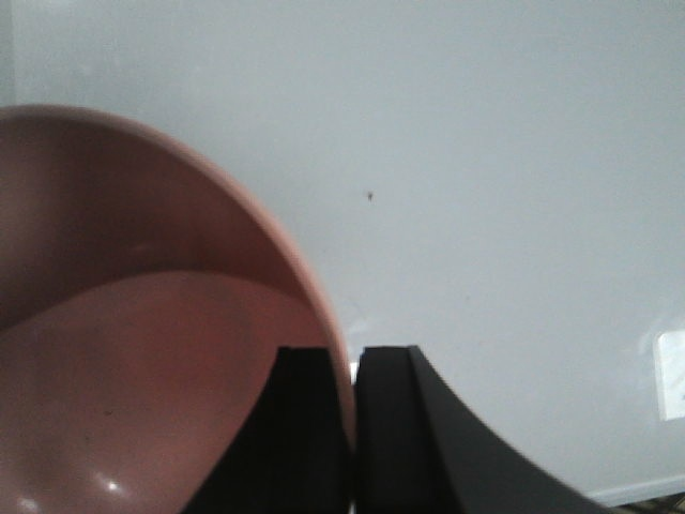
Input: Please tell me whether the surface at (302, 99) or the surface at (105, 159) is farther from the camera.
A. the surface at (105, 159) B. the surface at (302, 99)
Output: B. the surface at (302, 99)
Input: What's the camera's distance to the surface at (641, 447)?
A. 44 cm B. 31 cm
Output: B. 31 cm
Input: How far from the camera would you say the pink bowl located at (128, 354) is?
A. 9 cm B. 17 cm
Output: B. 17 cm
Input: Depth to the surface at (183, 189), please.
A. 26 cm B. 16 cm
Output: B. 16 cm
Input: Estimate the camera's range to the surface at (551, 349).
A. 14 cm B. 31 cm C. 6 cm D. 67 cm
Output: B. 31 cm
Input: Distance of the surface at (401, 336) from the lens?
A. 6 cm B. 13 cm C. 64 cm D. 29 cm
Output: D. 29 cm
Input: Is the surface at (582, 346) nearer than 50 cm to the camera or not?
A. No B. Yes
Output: B. Yes
